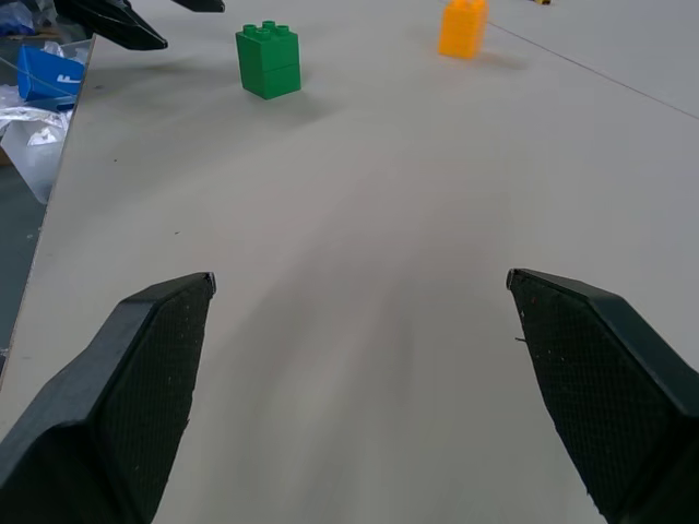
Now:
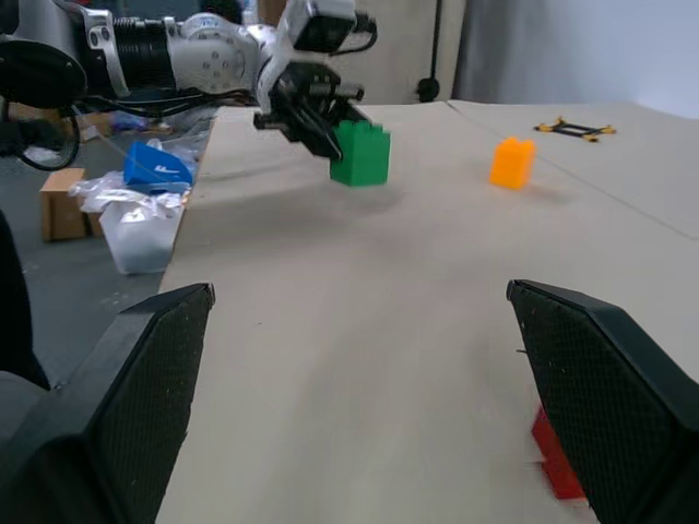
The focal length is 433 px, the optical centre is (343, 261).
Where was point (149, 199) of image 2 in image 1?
[57, 116]
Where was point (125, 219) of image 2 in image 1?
[33, 142]
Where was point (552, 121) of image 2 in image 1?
out of view
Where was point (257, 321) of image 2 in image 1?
[181, 226]
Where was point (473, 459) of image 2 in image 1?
[447, 350]
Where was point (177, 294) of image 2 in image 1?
on the gripper
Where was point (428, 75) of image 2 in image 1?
out of view
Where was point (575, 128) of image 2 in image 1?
out of view
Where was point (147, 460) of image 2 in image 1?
on the gripper
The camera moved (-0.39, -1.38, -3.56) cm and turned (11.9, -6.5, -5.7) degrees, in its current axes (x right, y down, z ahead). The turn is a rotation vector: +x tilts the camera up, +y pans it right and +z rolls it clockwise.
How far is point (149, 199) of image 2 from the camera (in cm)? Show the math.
In image 1: (57, 116)
Lens distortion: small
Without the rotation = (57, 116) rotated by (-11.9, 6.5, 5.7) degrees = (144, 194)
Disparity in x = 144 − 149 = -5 px, too small to triangulate
Estimated depth ≈ 131.6 cm
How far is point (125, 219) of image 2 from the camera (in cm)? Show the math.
In image 1: (33, 142)
Lens distortion: small
Without the rotation = (33, 142) rotated by (-11.9, 6.5, 5.7) degrees = (119, 215)
Disparity in x = 119 − 125 = -6 px, too small to triangulate
Estimated depth ≈ 124.7 cm
